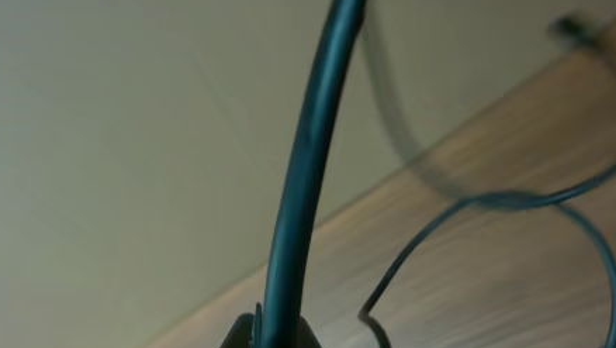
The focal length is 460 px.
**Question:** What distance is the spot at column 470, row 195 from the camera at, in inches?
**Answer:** 20.4 inches

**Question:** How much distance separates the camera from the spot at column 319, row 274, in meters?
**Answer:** 0.610 meters

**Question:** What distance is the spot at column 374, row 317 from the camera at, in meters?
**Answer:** 0.526 meters

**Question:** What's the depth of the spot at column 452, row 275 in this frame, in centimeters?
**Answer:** 49.0 centimeters

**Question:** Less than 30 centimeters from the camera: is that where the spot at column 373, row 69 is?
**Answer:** Nope

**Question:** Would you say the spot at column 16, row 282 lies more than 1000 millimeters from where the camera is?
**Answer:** Nope

